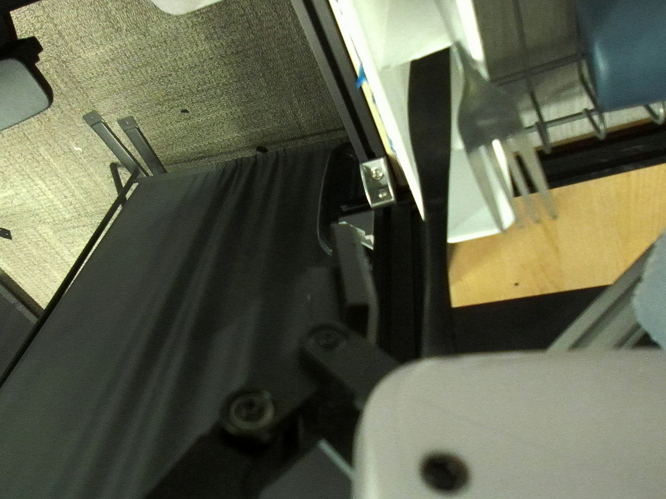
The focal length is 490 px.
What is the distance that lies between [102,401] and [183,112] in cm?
80.4

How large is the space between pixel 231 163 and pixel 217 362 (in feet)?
2.208

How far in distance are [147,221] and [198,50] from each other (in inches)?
17.91

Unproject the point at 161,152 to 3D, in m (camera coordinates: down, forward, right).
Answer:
(-0.285, 1.434, -0.503)

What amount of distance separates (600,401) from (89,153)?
1611 millimetres

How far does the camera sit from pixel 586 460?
7.0cm

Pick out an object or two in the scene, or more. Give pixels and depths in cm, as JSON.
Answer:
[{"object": "blue cup", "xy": [663, 50], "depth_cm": 22.0}, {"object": "black knife", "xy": [431, 167], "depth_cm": 23.7}, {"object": "metal fork", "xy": [504, 139], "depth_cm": 20.1}, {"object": "dark curtain", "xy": [217, 305], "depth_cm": 96.7}, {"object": "white holder", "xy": [470, 211], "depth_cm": 25.5}]

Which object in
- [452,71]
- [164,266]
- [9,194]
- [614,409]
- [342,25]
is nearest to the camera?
[614,409]

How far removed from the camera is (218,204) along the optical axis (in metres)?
1.251

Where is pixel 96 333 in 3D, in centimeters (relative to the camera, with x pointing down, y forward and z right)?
(17.5, 100.3, -48.8)

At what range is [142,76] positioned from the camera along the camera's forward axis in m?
1.280

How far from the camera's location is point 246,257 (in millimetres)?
1057

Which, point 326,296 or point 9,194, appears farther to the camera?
point 9,194

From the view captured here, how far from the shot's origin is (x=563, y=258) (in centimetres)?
41.9

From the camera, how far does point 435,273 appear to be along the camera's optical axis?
22.2 centimetres

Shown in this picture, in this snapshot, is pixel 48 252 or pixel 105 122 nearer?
pixel 105 122

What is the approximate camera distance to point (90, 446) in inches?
31.32

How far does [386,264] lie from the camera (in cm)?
34.2
